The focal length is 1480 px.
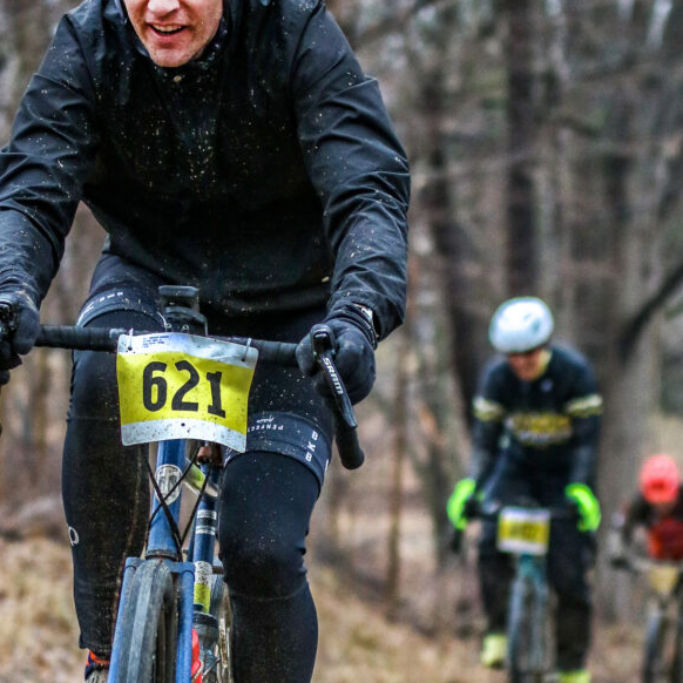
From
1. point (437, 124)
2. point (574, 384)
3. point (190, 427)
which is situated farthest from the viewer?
point (437, 124)

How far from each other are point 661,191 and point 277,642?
20.0 m

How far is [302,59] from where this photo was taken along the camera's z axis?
12.2 feet

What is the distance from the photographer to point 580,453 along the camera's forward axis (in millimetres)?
9745

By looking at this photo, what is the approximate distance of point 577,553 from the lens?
9.90 m

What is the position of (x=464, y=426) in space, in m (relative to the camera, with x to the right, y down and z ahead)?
(1.84, 1.28, 22.15)

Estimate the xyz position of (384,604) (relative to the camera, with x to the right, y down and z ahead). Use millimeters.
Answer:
(529, 3242, 18047)

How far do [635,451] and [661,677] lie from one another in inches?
355

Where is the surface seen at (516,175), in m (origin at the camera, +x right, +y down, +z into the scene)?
(2.26, -2.13, 19.25)

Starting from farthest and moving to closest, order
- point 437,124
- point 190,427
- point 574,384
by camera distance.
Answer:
1. point 437,124
2. point 574,384
3. point 190,427

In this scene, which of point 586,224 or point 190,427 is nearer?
point 190,427

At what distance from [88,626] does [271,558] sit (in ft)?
1.72

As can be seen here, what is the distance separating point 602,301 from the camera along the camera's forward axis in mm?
21751

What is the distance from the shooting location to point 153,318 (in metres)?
3.69

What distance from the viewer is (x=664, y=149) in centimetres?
1990

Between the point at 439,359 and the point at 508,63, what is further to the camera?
the point at 439,359

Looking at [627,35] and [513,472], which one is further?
[627,35]

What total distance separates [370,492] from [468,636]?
22.9ft

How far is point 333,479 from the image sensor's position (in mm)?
18937

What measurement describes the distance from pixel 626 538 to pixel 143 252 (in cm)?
923

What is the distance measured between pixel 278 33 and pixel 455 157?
16607 millimetres

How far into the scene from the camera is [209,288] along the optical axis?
3786mm

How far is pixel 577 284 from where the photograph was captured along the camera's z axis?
2199cm
